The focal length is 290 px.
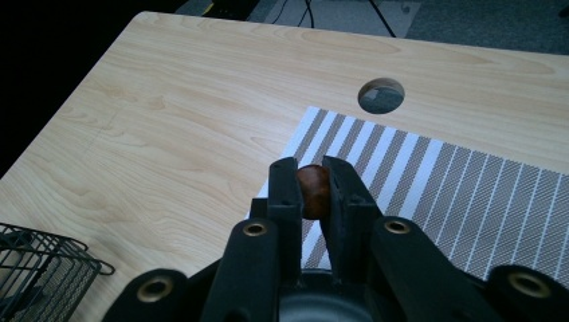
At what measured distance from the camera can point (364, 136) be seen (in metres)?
0.309

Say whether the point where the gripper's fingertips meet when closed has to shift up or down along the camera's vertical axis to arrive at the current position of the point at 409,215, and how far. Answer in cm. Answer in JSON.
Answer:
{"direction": "down", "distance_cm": 4.2}

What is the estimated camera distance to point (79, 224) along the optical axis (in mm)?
393

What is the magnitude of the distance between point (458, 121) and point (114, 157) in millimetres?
445

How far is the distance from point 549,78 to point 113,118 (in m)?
0.562

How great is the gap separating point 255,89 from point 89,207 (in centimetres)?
28.2

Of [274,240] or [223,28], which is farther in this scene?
[223,28]

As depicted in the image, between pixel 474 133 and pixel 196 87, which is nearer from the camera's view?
pixel 474 133

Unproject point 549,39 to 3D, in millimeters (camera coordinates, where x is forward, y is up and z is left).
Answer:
(968, 404, -885)

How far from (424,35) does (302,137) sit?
3.473 feet

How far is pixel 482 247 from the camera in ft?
0.762

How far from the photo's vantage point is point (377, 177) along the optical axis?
0.935 ft

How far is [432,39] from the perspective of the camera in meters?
1.108

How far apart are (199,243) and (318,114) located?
0.198 metres

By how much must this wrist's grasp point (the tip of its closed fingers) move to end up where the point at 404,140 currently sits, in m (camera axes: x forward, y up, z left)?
(0.180, 0.027, -0.112)

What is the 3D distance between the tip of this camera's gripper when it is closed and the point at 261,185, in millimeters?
216

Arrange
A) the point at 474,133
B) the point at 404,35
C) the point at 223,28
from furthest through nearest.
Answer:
the point at 404,35
the point at 223,28
the point at 474,133

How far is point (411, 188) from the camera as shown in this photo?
270 mm

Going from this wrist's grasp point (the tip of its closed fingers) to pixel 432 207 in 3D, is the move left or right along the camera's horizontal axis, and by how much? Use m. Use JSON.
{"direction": "right", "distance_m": 0.123}

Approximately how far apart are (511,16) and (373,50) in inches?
42.01

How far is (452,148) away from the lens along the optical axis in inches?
10.75

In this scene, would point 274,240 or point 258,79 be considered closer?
point 274,240

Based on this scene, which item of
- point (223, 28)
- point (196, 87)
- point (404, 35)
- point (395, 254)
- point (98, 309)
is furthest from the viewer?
point (404, 35)

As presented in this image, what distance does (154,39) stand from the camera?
53.3cm

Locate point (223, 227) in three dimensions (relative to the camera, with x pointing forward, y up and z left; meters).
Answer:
(0.318, -0.073, 0.066)

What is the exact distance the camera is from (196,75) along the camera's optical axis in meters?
0.446

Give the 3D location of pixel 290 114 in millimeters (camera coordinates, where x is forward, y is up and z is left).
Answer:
(354, 56, -8)
